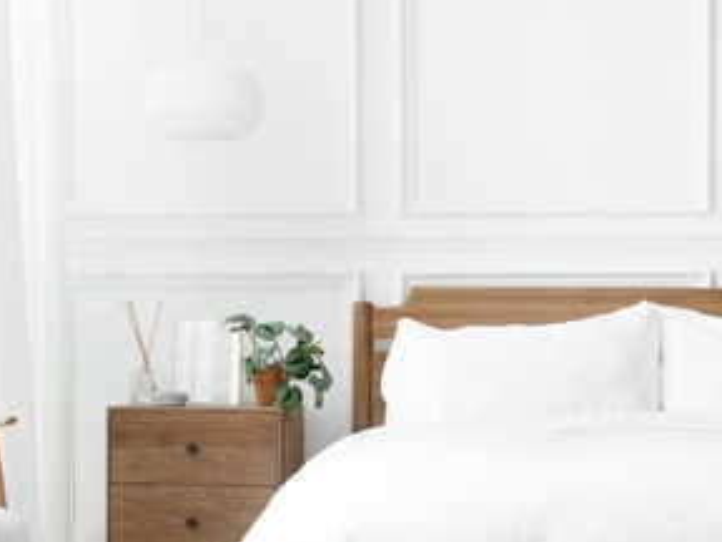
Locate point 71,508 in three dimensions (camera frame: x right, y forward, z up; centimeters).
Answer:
(-90, 568, -74)

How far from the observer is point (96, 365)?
5.76 meters

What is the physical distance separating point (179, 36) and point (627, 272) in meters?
1.59

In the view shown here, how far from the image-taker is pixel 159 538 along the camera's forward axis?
16.8ft

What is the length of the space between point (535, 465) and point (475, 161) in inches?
87.3

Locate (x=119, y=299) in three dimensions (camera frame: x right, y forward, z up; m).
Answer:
(-0.76, 5.76, -0.09)

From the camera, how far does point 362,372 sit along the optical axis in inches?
215

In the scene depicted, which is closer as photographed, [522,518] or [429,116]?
[522,518]

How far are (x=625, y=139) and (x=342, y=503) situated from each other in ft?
7.88

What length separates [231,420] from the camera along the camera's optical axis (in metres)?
5.12

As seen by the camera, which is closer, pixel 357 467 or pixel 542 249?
pixel 357 467

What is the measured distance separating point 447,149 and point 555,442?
1.93m

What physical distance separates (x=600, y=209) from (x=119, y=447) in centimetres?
162

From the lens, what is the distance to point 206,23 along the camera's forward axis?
18.8ft

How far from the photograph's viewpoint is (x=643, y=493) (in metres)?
3.37

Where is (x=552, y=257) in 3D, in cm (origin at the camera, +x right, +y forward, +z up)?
(59, 555, 4)

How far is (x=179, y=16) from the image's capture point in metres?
5.76

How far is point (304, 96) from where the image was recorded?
5.70m

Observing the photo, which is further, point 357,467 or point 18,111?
point 18,111

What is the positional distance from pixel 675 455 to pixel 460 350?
5.33 feet

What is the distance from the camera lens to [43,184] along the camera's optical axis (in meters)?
5.51
